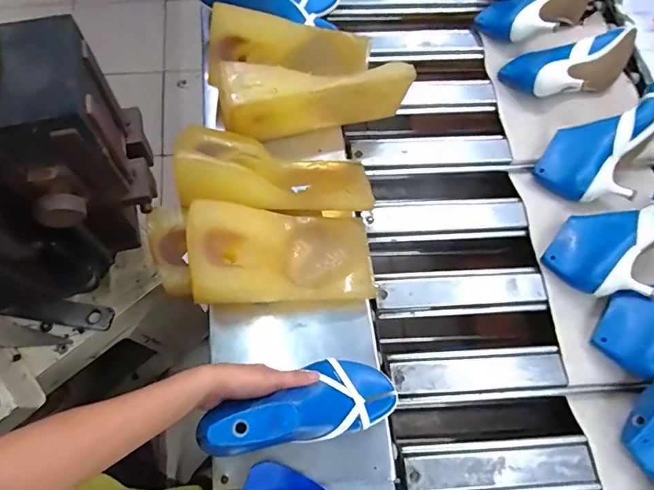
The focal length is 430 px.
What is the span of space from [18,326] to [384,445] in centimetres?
60.1

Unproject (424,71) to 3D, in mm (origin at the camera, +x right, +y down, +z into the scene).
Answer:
(190, -346, 879)

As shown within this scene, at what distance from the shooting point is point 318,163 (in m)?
0.72

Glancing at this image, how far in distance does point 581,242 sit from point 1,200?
803 millimetres

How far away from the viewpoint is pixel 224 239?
569 mm

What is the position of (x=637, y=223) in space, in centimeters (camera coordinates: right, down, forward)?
(47.3, -3.3, 71.1)

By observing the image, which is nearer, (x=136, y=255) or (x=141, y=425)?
(x=141, y=425)

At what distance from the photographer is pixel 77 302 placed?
685 mm

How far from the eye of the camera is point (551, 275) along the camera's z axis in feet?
2.42

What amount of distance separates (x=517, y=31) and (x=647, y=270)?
0.49 meters

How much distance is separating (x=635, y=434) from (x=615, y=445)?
63mm

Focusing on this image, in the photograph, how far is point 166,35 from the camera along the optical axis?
179.9 cm

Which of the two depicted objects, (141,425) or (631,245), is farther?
(631,245)

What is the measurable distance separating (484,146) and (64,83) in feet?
2.28

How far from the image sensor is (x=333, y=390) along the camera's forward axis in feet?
1.83

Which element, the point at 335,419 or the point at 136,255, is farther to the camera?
the point at 136,255

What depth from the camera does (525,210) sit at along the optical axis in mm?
789

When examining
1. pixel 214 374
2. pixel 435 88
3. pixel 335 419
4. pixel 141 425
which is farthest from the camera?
pixel 435 88

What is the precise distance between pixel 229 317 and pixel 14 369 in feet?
1.16

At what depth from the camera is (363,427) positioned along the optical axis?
1.899 feet

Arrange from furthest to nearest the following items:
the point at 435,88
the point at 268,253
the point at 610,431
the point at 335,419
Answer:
1. the point at 435,88
2. the point at 610,431
3. the point at 268,253
4. the point at 335,419

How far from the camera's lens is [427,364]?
677 millimetres

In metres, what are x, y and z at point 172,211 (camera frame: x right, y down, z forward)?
(-0.224, -0.048, 0.603)
